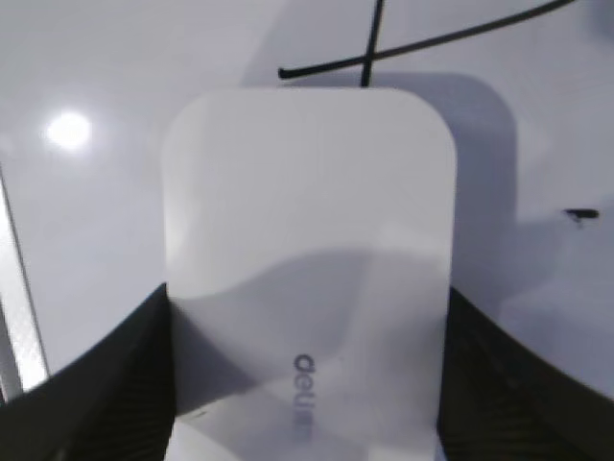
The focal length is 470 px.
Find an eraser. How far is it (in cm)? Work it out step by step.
Pixel: (307, 258)
Opposite edges: (167, 274), (450, 274)
Size in pixels = 450 - 167 = 283 px
True size ≈ 6.1 cm
Depth = focal length × true size / size in pixels = 470 × 6.1 / 283 = 10.1 cm
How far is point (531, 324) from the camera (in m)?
0.138
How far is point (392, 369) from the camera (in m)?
0.104
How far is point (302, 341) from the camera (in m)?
0.103
